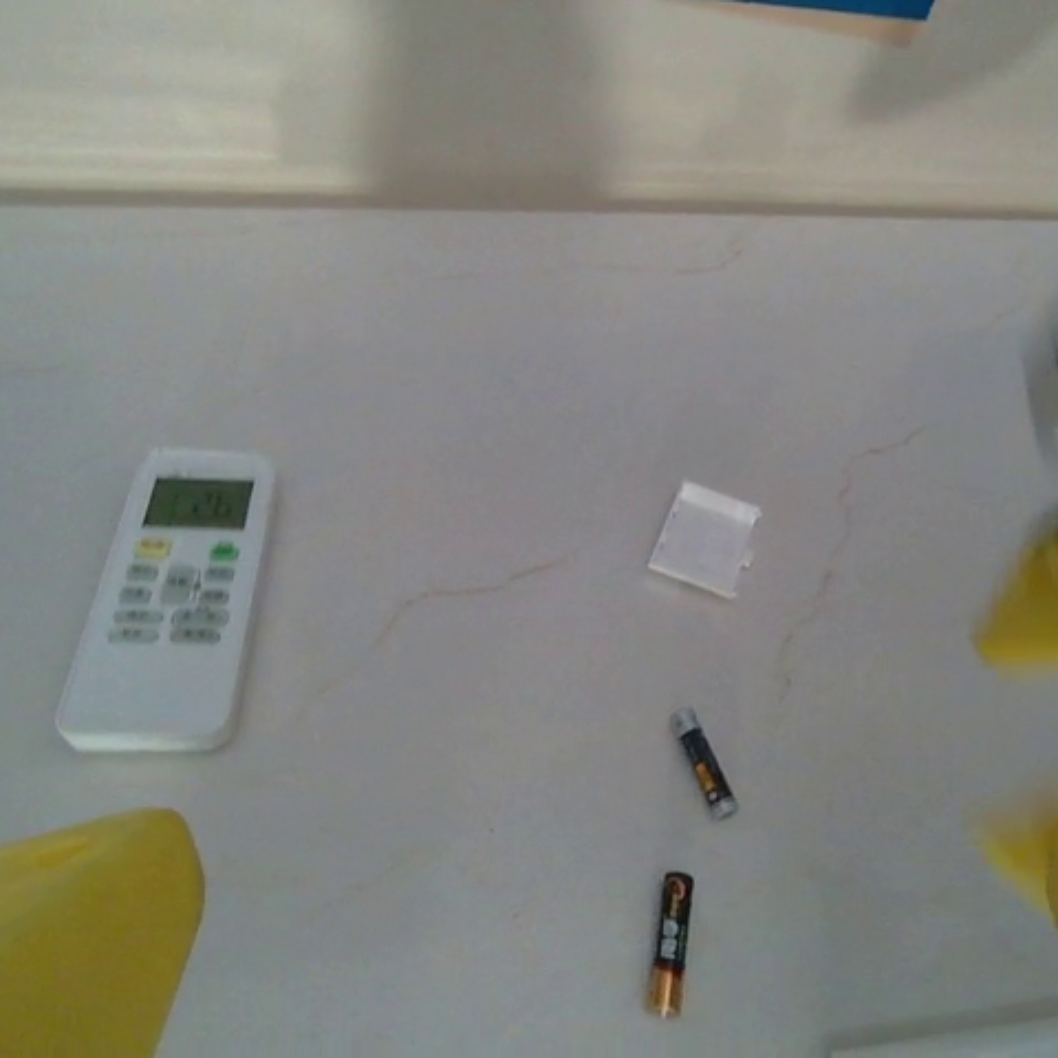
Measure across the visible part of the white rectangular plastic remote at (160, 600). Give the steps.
True size ~ 5.5 cm
Opposite edges: (98, 590), (250, 616)
Size in pixels = sqrt((250 - 98)**2 + (616 - 590)**2) = 154 px
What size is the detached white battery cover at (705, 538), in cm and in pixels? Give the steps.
True size ~ 4.2 cm
Opposite edges: (665, 524), (752, 556)
Size in pixels = sqrt((752 - 665)**2 + (556 - 524)**2) = 93 px
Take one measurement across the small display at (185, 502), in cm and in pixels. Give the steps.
True size ~ 3.7 cm
Opposite edges: (151, 501), (248, 505)
Size in pixels = sqrt((248 - 151)**2 + (505 - 501)**2) = 97 px
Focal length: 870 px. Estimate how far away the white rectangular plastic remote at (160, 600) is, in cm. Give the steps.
Distance = focal length * true size / size in pixels = 870 * 5.5 / 154 = 31.1 cm
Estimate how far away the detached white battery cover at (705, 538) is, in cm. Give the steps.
Distance = focal length * true size / size in pixels = 870 * 4.2 / 93 = 39.3 cm
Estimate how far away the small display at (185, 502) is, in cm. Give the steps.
Distance = focal length * true size / size in pixels = 870 * 3.7 / 97 = 33.2 cm
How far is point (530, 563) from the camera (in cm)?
37.4
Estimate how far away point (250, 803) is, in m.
0.29
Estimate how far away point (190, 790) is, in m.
0.29
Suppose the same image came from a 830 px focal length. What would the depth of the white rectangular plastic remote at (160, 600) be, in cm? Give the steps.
Distance = focal length * true size / size in pixels = 830 * 5.5 / 154 = 29.6 cm
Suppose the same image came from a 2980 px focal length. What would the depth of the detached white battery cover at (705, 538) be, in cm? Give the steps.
Distance = focal length * true size / size in pixels = 2980 * 4.2 / 93 = 134.6 cm
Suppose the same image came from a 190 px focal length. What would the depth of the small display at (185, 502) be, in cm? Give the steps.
Distance = focal length * true size / size in pixels = 190 * 3.7 / 97 = 7.2 cm
